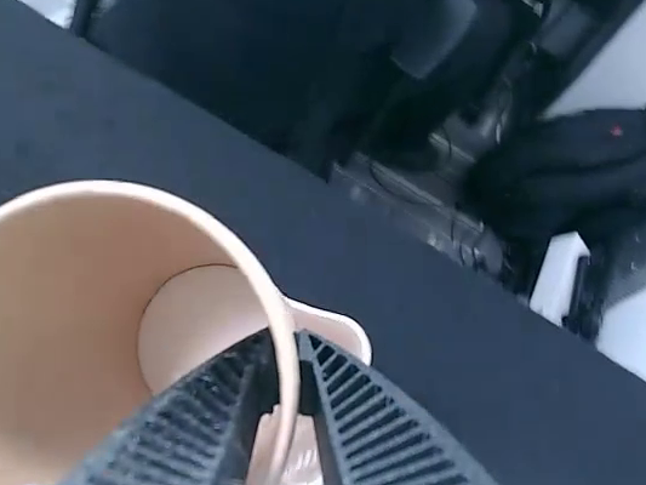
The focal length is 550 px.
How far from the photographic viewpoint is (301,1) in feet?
1.934

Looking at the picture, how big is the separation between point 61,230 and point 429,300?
33.3 cm

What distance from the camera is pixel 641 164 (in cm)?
99.9

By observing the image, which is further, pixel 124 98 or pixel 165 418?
pixel 124 98

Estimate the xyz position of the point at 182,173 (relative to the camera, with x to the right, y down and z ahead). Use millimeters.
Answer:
(-113, -55, 440)

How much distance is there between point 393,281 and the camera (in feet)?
1.432

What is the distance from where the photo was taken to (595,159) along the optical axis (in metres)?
1.037

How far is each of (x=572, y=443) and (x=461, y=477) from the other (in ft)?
1.222

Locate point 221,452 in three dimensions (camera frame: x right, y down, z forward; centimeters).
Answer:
(-1.7, 3.5, 9.2)

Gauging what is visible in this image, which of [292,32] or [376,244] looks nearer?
[376,244]

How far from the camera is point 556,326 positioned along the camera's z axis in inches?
17.83

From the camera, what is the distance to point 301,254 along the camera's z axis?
1.407 feet

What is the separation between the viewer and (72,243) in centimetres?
14.9

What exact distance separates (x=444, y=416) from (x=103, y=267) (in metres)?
0.297

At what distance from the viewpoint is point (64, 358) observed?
0.168 m

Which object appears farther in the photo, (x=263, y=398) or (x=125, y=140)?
(x=125, y=140)

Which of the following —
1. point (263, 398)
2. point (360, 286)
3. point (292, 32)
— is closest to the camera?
point (263, 398)

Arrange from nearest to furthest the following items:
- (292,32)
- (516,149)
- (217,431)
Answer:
(217,431), (292,32), (516,149)

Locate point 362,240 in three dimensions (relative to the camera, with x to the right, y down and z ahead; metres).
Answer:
(0.033, -0.001, 0.450)

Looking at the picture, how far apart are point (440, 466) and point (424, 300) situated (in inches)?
13.87

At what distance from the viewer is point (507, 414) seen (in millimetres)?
404

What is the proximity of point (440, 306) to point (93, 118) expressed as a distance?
317 millimetres

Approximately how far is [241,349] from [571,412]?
37.7cm
